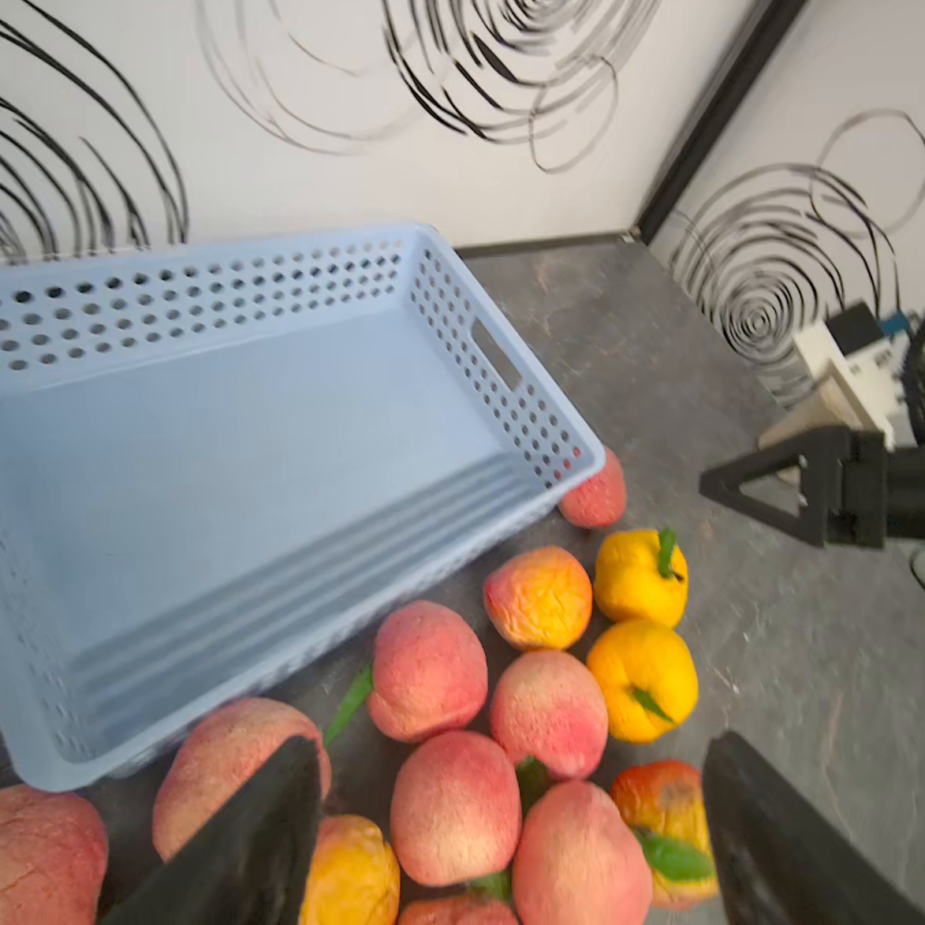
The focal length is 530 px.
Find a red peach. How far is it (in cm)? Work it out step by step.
Pixel: (454, 808)
Edge pixels: (390, 809), (520, 809)
Apparent size = 520 − 390 = 130 px
True size ≈ 6.3 cm
Distance = focal length × true size / apparent size = 530 × 6.3 / 130 = 25.7 cm
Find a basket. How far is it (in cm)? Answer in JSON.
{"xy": [218, 443], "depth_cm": 36.4}
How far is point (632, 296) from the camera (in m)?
0.678
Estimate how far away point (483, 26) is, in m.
0.464
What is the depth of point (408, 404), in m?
0.447
